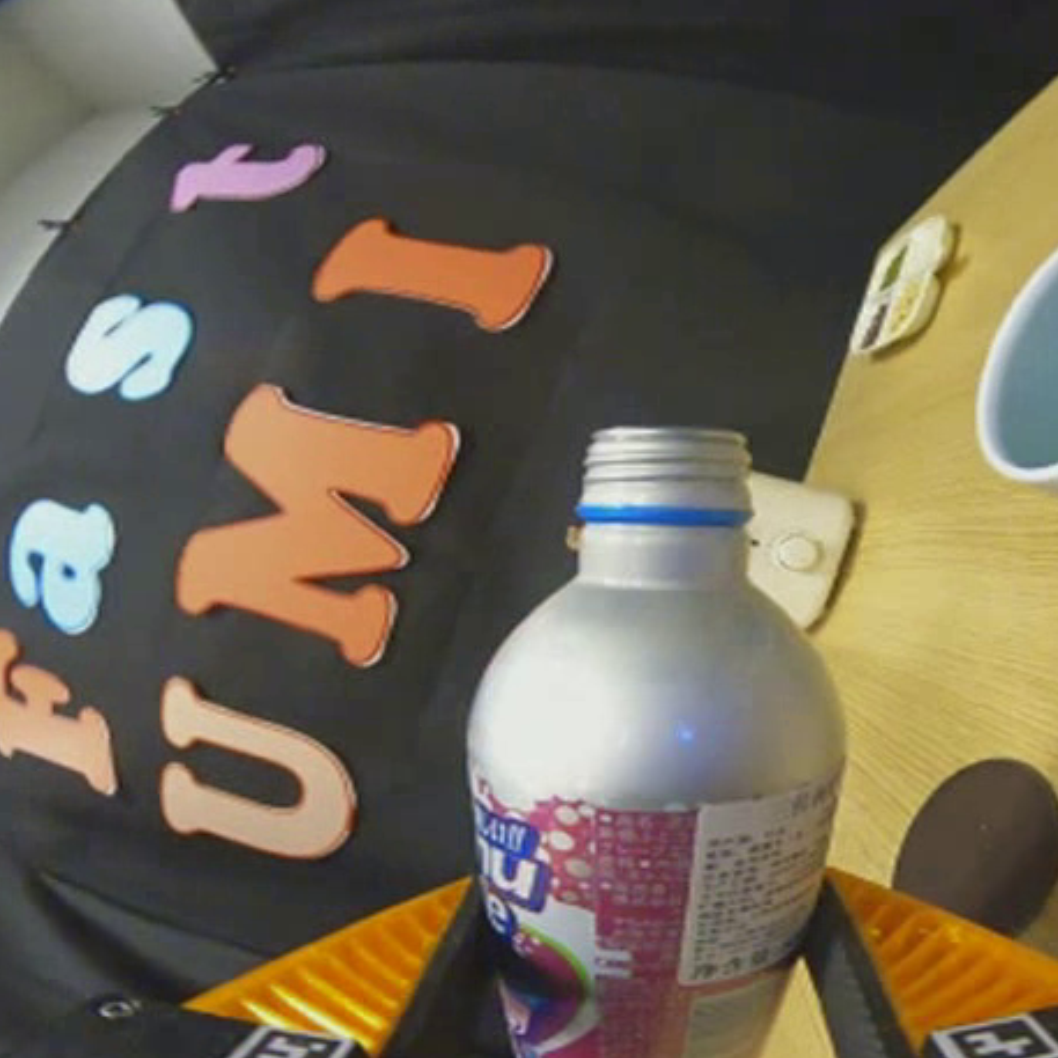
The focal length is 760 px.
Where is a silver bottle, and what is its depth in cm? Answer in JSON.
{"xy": [651, 709], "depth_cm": 10.4}
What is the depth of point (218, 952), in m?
0.986
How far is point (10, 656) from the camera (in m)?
0.928
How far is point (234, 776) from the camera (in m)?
0.958
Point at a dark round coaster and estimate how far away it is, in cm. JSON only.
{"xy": [989, 825], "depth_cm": 24.4}
